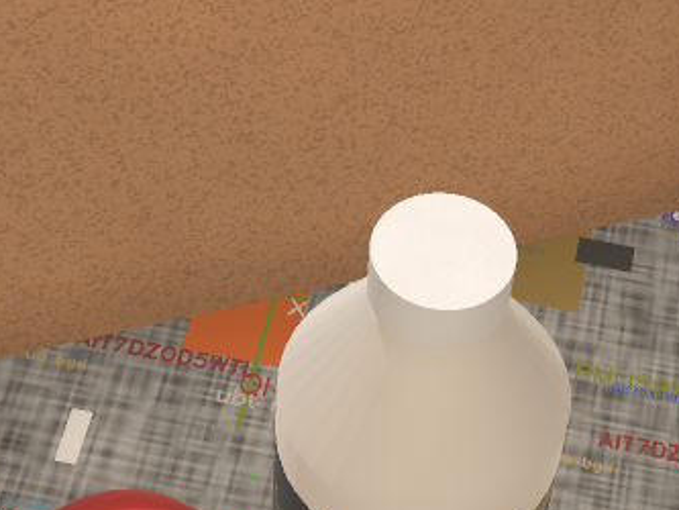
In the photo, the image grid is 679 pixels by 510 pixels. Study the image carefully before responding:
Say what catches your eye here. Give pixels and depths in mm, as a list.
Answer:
- bottle [412,478]: 437 mm

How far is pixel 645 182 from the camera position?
0.627m

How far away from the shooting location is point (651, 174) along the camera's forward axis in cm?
62.5

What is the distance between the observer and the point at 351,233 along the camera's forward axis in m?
0.604

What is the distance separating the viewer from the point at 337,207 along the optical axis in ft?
1.940

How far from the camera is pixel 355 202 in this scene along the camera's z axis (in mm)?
592

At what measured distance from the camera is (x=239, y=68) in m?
0.533
